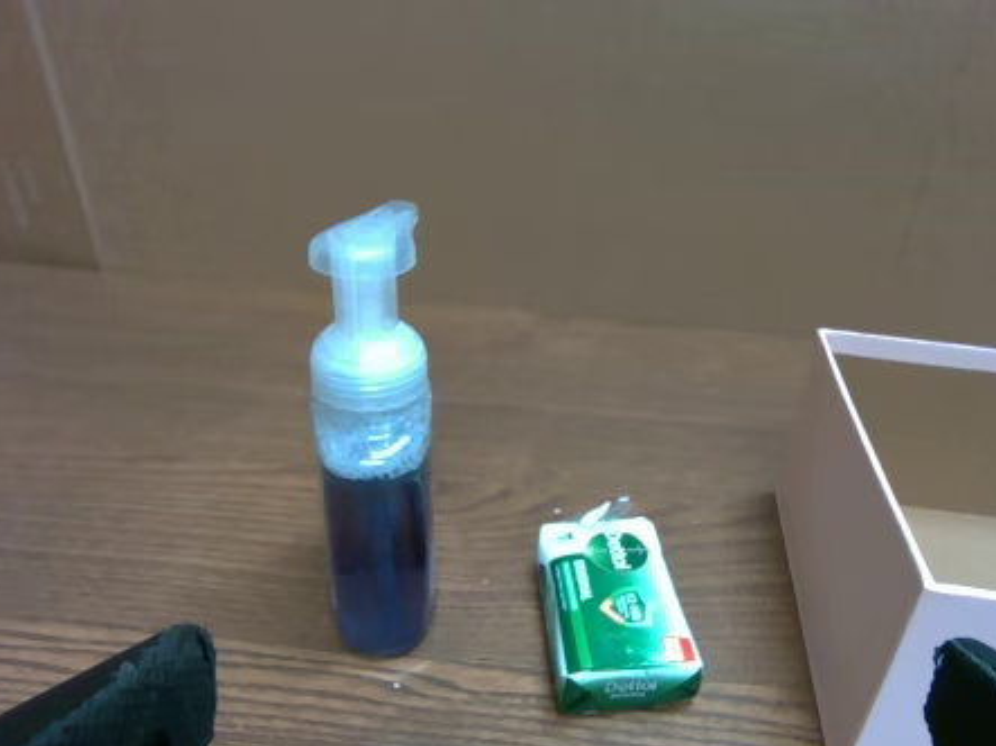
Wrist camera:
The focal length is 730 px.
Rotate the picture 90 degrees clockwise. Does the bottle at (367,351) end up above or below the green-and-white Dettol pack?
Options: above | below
above
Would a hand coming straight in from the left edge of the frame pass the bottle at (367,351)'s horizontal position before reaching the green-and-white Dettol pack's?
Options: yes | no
yes
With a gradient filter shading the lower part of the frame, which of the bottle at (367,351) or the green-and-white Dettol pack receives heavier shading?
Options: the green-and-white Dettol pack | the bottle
the green-and-white Dettol pack
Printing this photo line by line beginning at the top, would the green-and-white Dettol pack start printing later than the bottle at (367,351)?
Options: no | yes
yes
